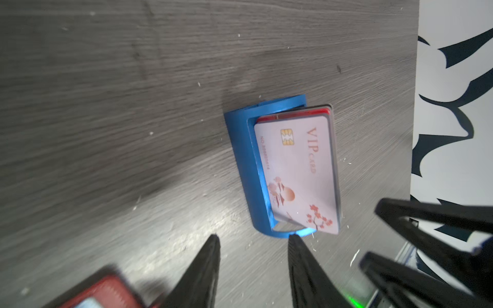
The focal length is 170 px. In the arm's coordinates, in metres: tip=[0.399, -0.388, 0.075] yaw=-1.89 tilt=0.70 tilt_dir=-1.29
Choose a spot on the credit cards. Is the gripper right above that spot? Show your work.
Credit cards: at (296, 171)
Spot straight below the gripper: (210, 212)
Error right in the image ≈ 0.050 m
Error up in the image ≈ 0.032 m
Image right, in the arm's axes = (cos(yaw), sin(yaw)) = (cos(-1.89), sin(-1.89)) = (-0.314, -0.949)
Image up, in the arm's axes = (-sin(yaw), cos(yaw)) = (0.949, -0.314)
Move = error right × image right + error up × image up = 0.050 × (-0.314, -0.949) + 0.032 × (0.949, -0.314) = (0.015, -0.057) m
New position = tip + move = (0.399, -0.388) + (0.015, -0.057) = (0.414, -0.445) m
Distance to move = √(0.015² + (-0.057)²) = 0.059 m
Lined up (within 0.02 m)? 0.059 ≥ 0.02, so no
